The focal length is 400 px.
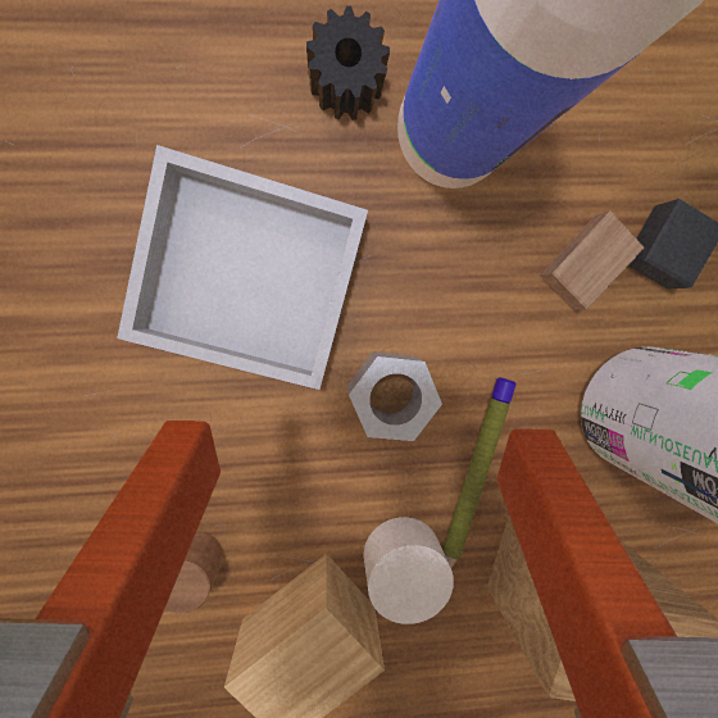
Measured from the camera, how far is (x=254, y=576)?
21.4 cm

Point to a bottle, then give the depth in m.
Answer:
[514, 75], 0.102 m

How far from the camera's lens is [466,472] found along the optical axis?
0.215 metres

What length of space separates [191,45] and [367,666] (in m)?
0.291

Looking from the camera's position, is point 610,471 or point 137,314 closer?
point 137,314

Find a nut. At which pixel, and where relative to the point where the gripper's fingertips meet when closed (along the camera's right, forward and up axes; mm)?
(405,417), offset (23, 95, -5)

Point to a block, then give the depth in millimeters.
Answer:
(307, 646), 178 millimeters

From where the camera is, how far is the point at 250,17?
0.177m

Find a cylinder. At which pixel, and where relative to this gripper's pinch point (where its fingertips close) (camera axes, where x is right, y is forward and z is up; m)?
(196, 575), offset (-0.076, 0.086, -0.077)

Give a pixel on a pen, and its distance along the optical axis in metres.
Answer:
(478, 468), 0.205 metres

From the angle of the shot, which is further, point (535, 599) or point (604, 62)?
point (535, 599)

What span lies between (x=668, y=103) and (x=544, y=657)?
26.4cm

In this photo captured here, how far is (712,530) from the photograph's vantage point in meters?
0.231

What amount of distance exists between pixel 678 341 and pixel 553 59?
0.185 meters

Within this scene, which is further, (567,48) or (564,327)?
(564,327)

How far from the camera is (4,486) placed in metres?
0.197

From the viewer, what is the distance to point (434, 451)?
21.2cm

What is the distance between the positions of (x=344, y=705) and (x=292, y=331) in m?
0.218

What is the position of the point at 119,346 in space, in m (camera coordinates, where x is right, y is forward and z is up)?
(-0.116, 0.192, 0.006)

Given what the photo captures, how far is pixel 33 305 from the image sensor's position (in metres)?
0.187

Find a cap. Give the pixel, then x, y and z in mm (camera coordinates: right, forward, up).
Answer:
[407,571], at (23, 192, -103)

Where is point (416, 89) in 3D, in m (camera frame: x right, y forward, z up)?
(0.021, 0.149, 0.101)

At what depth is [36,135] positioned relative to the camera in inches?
6.96
